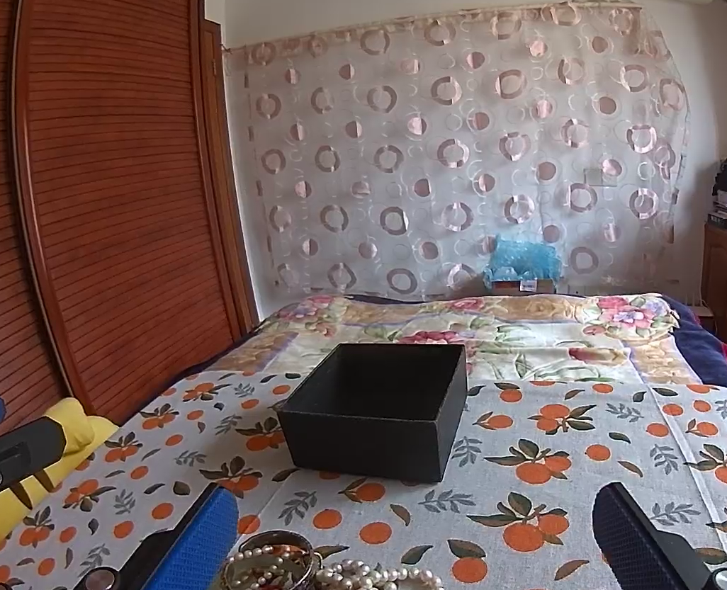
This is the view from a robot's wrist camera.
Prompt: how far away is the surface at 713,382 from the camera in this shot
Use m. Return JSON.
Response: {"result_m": 0.79}

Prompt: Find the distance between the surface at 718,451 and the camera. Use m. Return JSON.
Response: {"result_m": 0.25}

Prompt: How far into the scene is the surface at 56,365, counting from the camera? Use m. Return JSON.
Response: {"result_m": 0.83}

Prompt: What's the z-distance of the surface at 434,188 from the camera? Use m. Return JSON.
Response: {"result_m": 2.12}

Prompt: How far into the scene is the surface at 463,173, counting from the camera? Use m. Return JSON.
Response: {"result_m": 2.06}

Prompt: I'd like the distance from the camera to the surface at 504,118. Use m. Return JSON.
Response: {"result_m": 1.92}

